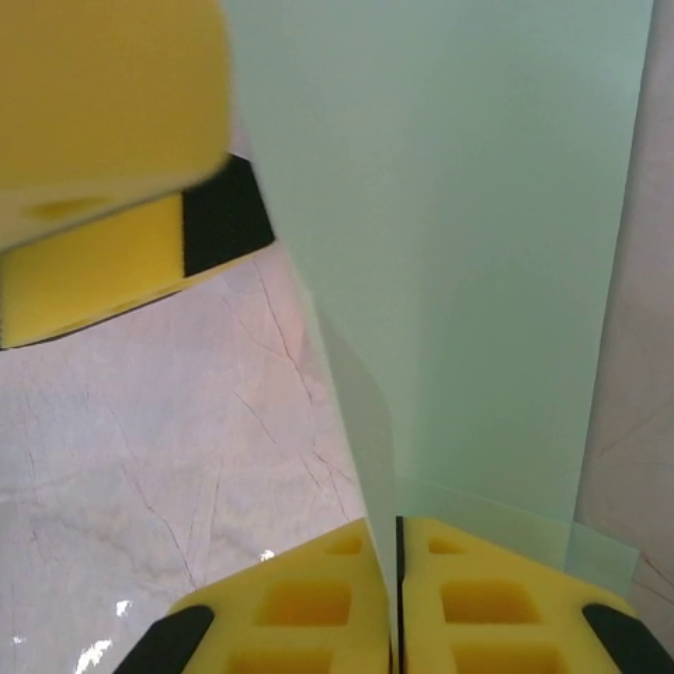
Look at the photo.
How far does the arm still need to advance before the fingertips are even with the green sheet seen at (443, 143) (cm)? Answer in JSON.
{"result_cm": 5.5}

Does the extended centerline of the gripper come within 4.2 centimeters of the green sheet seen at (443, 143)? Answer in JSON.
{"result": false}

